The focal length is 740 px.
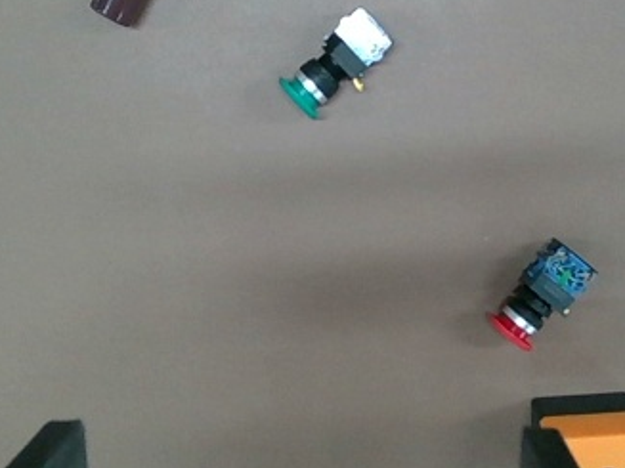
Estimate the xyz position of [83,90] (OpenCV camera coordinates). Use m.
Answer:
(-0.164, -0.103, 0.533)

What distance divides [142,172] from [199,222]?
0.06m

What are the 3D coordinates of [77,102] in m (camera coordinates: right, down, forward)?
(-0.168, -0.095, 0.536)

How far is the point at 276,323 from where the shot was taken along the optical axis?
0.57 meters

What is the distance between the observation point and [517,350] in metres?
0.56

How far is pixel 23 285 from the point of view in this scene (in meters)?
0.57

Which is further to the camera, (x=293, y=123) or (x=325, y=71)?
(x=293, y=123)

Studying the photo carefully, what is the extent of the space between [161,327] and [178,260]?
0.179 ft

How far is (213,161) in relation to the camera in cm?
54.0

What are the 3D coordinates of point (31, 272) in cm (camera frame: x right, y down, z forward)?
(-20.9, 2.7, 57.0)

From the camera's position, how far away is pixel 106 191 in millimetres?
551

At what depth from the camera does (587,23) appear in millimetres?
498

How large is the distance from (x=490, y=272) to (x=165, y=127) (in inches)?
10.26

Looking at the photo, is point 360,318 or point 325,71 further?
point 360,318

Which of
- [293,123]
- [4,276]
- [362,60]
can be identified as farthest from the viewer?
[4,276]

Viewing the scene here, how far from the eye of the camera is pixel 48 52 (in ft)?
1.73

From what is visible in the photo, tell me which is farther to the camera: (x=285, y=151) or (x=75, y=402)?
(x=75, y=402)

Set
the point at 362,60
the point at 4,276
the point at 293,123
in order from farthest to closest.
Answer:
1. the point at 4,276
2. the point at 293,123
3. the point at 362,60

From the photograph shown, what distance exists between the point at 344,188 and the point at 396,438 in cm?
20.1

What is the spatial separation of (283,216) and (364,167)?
0.07 metres

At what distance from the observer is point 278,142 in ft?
1.75

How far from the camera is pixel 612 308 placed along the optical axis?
548 mm
